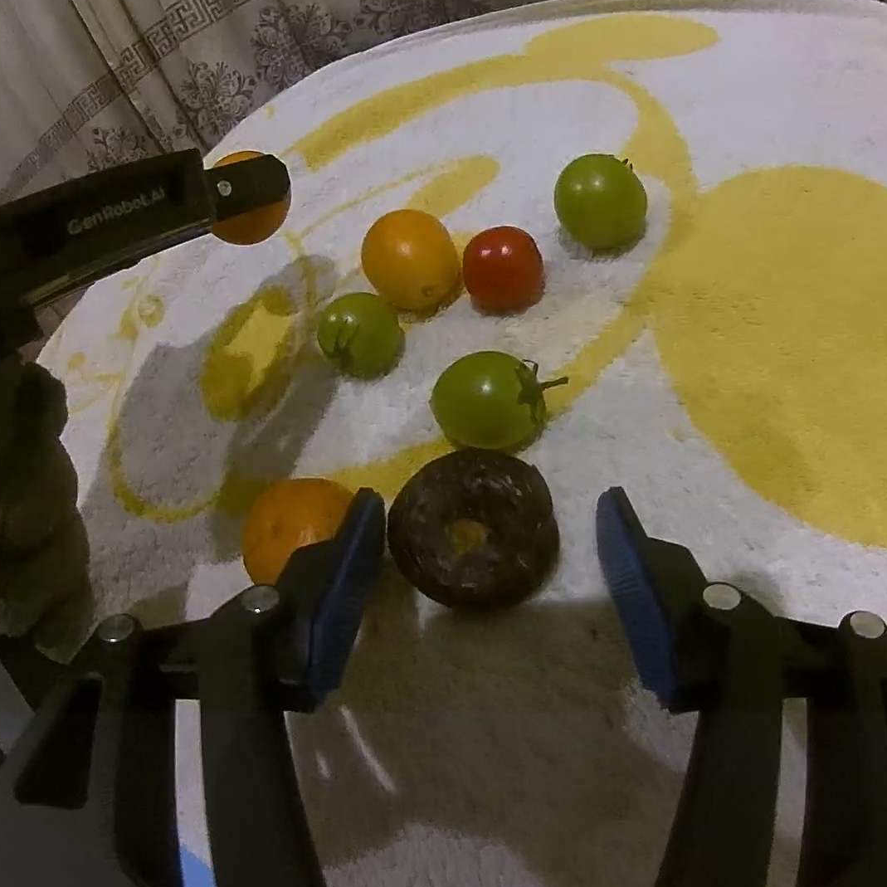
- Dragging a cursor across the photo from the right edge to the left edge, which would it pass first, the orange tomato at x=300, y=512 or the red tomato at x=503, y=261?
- the red tomato
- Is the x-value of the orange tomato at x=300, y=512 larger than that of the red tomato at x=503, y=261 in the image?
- no
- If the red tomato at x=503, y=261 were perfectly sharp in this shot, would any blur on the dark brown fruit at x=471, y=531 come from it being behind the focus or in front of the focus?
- in front of the focus
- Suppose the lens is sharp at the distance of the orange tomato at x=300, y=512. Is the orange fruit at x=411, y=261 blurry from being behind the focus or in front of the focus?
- behind the focus
